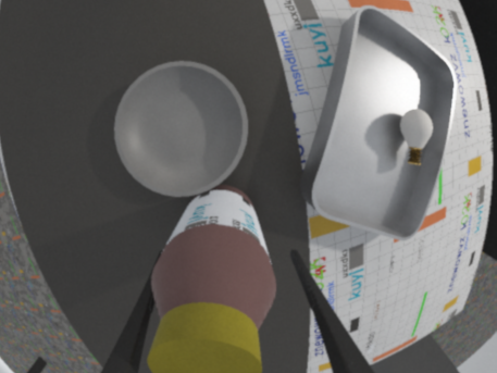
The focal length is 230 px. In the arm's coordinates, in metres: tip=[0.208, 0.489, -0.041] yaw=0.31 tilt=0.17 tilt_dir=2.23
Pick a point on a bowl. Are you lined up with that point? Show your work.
Bowl: pixel (181, 128)
Where the gripper would land: (229, 229)
Offset right in the image ≈ -0.032 m
Offset up in the image ≈ 0.062 m
Image right, in the arm's axes = (cos(yaw), sin(yaw)) = (cos(0.31), sin(0.31)) = (0.952, 0.305)
Image up, in the arm's axes = (-sin(yaw), cos(yaw)) = (-0.305, 0.952)
Move = offset right × image right + offset up × image up = -0.032 × (0.952, 0.305) + 0.062 × (-0.305, 0.952) = (-0.049, 0.049) m
New position = tip + move = (0.208, 0.489) + (-0.049, 0.049) = (0.159, 0.538) m
Distance to move = √((-0.049)² + 0.049²) = 0.069 m
Lined up (within 0.02 m)? 0.069 ≥ 0.02, so no
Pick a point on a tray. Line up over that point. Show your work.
Tray: pixel (373, 127)
Where the gripper would land: (229, 229)
Offset right in the image ≈ 0.102 m
Offset up in the image ≈ 0.070 m
Image right, in the arm's axes = (cos(yaw), sin(yaw)) = (cos(0.31), sin(0.31)) = (0.952, 0.305)
Image up, in the arm's axes = (-sin(yaw), cos(yaw)) = (-0.305, 0.952)
Move = offset right × image right + offset up × image up = 0.102 × (0.952, 0.305) + 0.070 × (-0.305, 0.952) = (0.076, 0.098) m
New position = tip + move = (0.208, 0.489) + (0.076, 0.098) = (0.284, 0.587) m
Distance to move = √(0.076² + 0.098²) = 0.124 m
Already lined up (within 0.02 m)? 0.124 ≥ 0.02, so no
